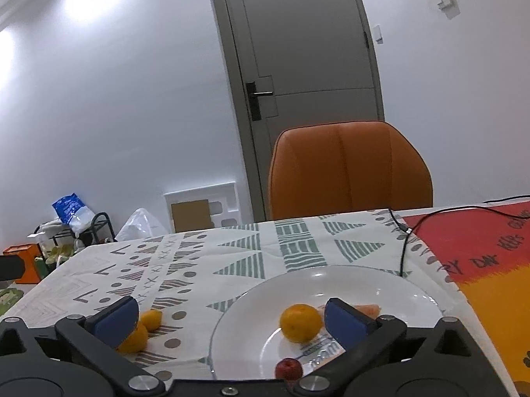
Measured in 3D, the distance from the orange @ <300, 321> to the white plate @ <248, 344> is 5.2 centimetres.
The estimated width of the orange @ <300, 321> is 3.7 centimetres.
